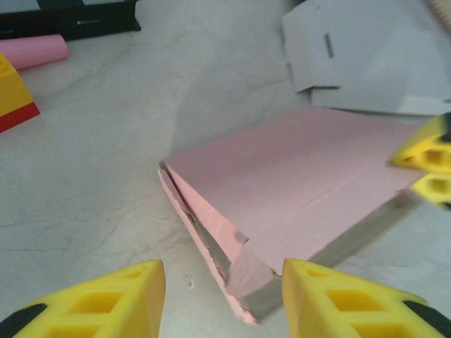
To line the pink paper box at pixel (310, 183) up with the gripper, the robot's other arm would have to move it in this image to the left.
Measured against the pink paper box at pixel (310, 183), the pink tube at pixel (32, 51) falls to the left in the image.
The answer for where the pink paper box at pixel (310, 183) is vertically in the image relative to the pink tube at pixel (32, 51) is down.
